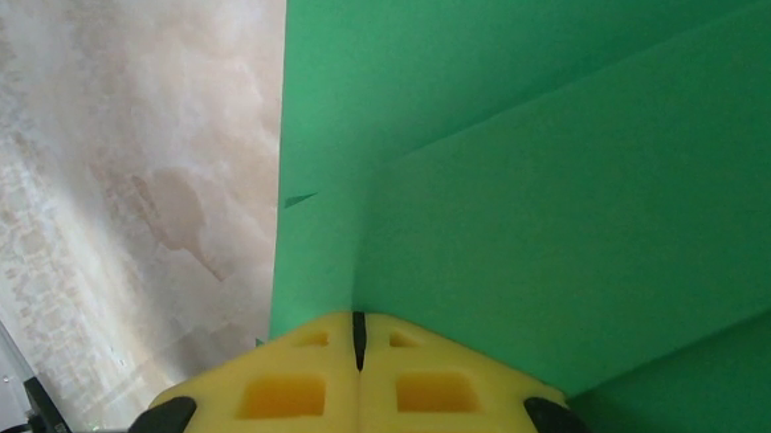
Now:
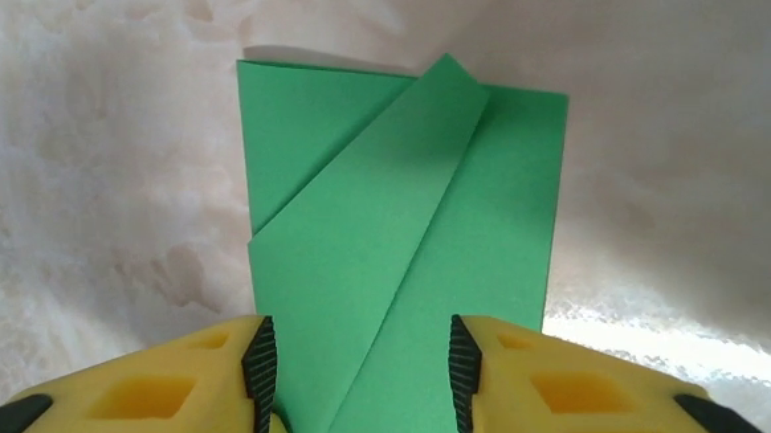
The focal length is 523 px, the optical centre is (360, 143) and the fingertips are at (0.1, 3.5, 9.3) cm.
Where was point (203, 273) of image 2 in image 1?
[203, 220]
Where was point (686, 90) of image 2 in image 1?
out of view
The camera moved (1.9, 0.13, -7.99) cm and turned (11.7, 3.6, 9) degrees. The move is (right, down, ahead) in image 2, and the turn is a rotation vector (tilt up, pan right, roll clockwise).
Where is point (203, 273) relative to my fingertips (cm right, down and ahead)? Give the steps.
Same point in image 1: (203, 220)
Lens distortion: small
With the camera's turn undone = (203, 220) rotated by (-11.7, -3.6, -9) degrees = (180, 366)
Parallax in y = 366 - 273 = 93 px
Pixels from centre = 366 - 143 = 223 px
Depth = (focal length * move down - pixels from centre * move ahead) / parallax = (523 * 0.13 - 223 * (-7.99)) / 93 = (67.99 - (-1781.77)) / 93 = 1849.76 / 93 = 19.9 cm
Right of the camera = (x - centre x) * depth / focal length = (203 - 360) * 19.9 / 523 = -6.0 cm
Down from the camera = (y - centre y) * depth / focal length = (273 - 143) * 19.9 / 523 = 4.9 cm
Offset = (right, down, depth) - fingertips = (-6.0, 4.9, 19.9) - (0.1, 3.5, 9.3) = (-6.1, 1.4, 10.6) cm
Would the fingertips close on that exact spot? no
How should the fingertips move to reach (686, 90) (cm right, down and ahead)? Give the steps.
Same point in image 1: out of view, so can't triangulate
Estimated depth ≈ 9.0 cm
Right of the camera = (x - centre x) * depth / focal length = (686 - 360) * 9.0 / 523 = 5.6 cm
Down from the camera = (y - centre y) * depth / focal length = (90 - 143) * 9.0 / 523 = -0.9 cm
Offset = (right, down, depth) - fingertips = (5.6, -0.9, 9.0) - (0.1, 3.5, 9.3) = (5.5, -4.4, -0.3) cm
Would the fingertips close on that exact spot? no
